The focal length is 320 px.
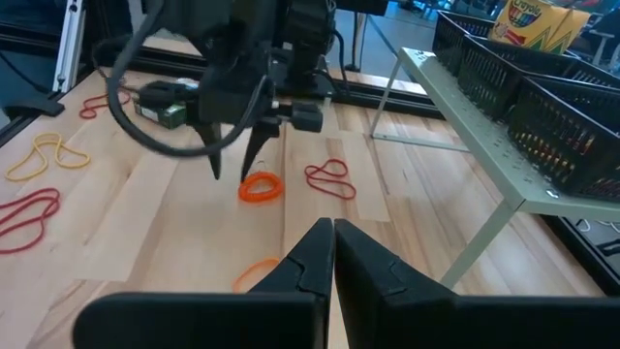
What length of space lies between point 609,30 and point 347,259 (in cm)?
498.2

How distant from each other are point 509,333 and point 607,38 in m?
4.97

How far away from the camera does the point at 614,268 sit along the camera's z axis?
378 mm

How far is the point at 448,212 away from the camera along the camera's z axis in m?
0.43

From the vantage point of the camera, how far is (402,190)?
0.45 m

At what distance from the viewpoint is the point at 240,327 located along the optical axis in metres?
0.04

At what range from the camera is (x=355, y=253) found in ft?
0.25

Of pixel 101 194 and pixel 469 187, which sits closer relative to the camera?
pixel 101 194

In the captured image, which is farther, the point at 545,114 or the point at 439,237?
the point at 439,237

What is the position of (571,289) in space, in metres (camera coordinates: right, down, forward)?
(0.312, 0.133, 0.367)

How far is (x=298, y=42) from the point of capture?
558 millimetres

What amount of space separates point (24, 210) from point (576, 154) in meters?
0.48

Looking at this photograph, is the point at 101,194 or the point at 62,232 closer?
the point at 62,232

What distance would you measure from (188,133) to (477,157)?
37.2 centimetres

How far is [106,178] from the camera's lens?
14.08 inches

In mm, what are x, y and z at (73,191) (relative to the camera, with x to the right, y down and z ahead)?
(-252, 16, 334)

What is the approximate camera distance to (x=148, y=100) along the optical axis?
0.30 meters
